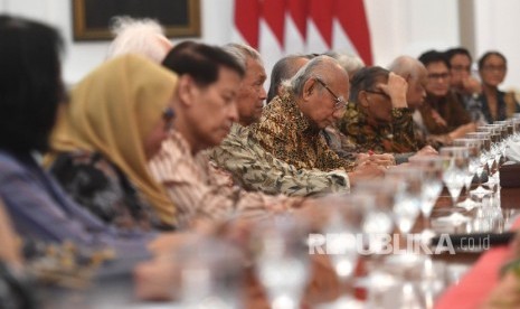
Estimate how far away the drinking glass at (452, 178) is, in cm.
717.5
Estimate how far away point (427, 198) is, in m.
6.33
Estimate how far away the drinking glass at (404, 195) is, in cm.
565.7
